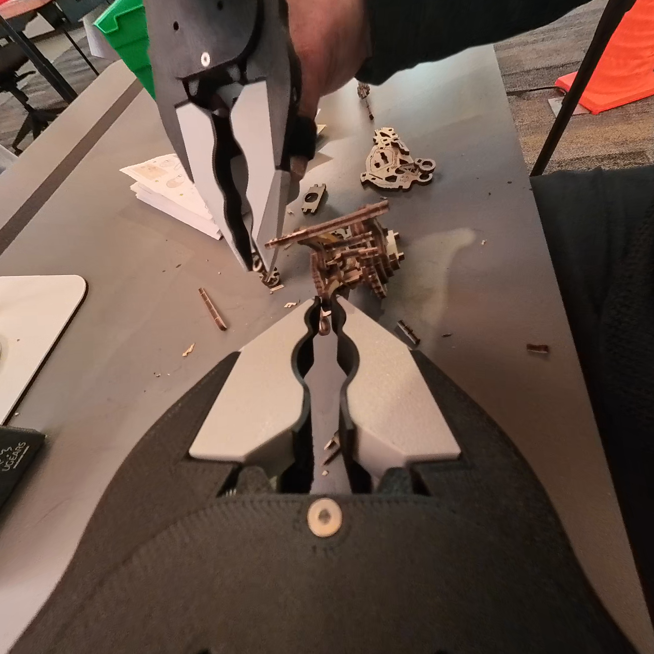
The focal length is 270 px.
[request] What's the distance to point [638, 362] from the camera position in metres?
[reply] 0.141
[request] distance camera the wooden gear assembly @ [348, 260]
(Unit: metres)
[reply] 0.150
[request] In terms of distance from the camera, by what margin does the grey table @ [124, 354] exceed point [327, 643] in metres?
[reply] 0.184
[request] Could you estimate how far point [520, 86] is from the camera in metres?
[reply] 1.359
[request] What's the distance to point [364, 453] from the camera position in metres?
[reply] 0.069
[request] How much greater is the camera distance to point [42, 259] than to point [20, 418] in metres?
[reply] 0.099
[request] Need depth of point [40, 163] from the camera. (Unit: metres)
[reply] 0.449
